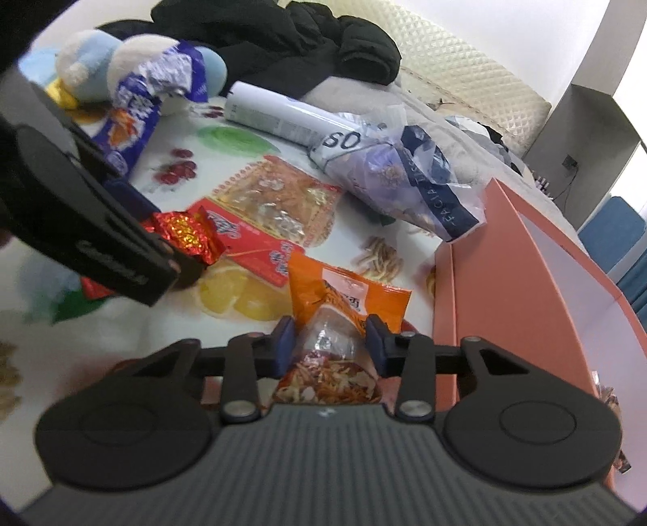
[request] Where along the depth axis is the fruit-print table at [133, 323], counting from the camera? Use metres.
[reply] 0.140 metres
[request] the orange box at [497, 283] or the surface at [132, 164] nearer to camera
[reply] the orange box at [497, 283]
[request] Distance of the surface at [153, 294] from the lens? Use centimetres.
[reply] 8.9 centimetres
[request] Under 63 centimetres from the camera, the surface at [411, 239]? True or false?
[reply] true
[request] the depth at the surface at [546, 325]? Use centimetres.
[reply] 11.5 centimetres
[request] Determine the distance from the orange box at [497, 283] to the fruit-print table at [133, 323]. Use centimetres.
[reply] 23.0 centimetres
